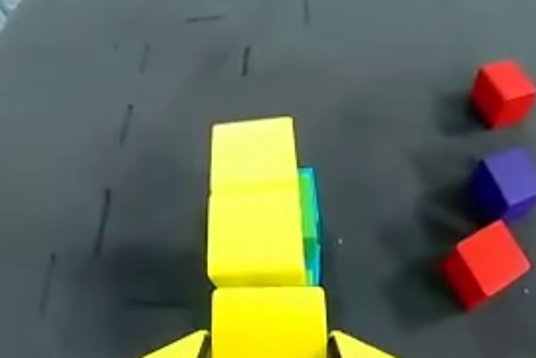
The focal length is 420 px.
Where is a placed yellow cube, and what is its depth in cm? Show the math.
Pixel: (252, 151)
Endpoints: (213, 159), (295, 149)
Size in the image = sqrt((295 - 213)^2 + (159 - 149)^2) = 83 px
Real size ≈ 3.0 cm
Depth = focal length * real size / size in the image = 420 * 3.0 / 83 = 15.2 cm
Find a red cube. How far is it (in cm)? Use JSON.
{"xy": [489, 260], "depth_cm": 17.6}
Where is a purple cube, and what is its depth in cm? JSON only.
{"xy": [507, 188], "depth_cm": 19.2}
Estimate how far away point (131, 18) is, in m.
0.350
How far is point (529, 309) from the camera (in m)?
0.187
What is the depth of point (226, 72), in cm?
29.7
